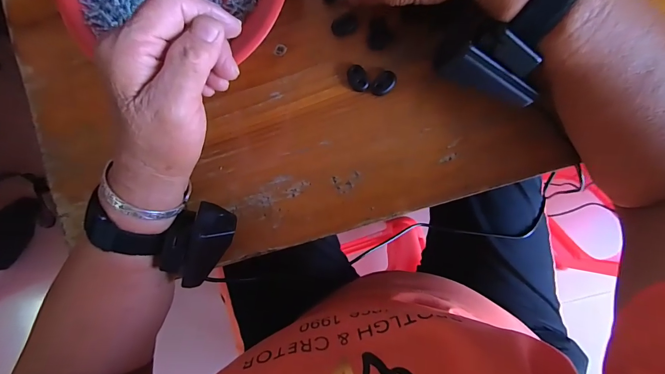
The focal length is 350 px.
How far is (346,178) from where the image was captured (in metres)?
0.293

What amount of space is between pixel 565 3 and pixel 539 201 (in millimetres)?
279

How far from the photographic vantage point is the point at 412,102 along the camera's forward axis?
287 millimetres

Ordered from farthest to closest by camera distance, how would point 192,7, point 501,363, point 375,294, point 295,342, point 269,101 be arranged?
1. point 375,294
2. point 269,101
3. point 295,342
4. point 501,363
5. point 192,7

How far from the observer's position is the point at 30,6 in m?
0.325

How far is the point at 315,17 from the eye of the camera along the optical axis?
0.300 metres

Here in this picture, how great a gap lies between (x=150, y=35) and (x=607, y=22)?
24.5 centimetres

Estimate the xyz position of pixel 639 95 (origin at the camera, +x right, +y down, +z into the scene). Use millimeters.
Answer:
(174, -52, 198)

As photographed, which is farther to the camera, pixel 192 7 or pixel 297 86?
pixel 297 86

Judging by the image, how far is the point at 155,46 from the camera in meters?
0.184

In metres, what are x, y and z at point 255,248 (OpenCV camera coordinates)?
(-0.067, 0.054, 0.304)

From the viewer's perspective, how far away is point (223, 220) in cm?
24.8

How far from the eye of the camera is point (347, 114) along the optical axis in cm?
29.3

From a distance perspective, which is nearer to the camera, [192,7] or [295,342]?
[192,7]

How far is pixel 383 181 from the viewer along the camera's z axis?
0.291m

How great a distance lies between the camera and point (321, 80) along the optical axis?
29.5 cm

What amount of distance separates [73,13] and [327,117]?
9.03 inches

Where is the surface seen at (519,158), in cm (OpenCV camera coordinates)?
(14.8, -2.3, 27.6)

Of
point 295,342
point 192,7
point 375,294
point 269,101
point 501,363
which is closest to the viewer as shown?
point 192,7

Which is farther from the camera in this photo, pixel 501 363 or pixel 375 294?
pixel 375 294

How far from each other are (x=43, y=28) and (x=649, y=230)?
0.519m

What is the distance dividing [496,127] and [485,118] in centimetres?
1.0

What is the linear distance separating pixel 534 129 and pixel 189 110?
245 millimetres
